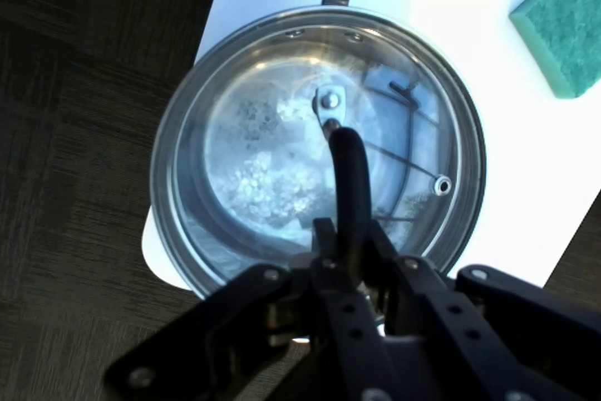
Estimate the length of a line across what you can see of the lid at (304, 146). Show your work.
True size ~ 16.9 cm
Edge pixels: (151, 163), (479, 127)
Apparent size = sqrt((479 - 151)**2 + (163 - 127)**2) = 330 px
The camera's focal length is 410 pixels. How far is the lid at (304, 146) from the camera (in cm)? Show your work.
Distance from the camera = focal length * true size / apparent size = 410 * 16.9 / 330 = 21.0 cm
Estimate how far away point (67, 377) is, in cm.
102.9
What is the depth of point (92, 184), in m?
0.904
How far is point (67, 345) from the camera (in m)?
1.005
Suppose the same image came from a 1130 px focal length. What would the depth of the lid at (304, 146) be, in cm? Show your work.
Distance from the camera = focal length * true size / apparent size = 1130 * 16.9 / 330 = 57.9 cm
